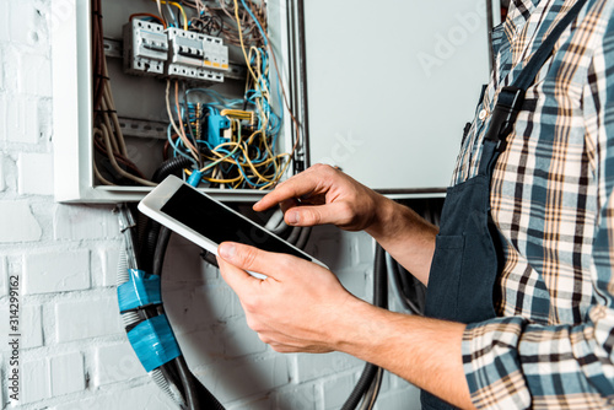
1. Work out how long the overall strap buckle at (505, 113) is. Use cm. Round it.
approximately 6 cm
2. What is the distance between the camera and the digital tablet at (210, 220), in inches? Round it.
approximately 32 in
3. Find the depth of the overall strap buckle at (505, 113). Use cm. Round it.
approximately 74 cm
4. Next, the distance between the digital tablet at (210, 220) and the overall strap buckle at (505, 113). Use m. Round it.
approximately 0.33 m
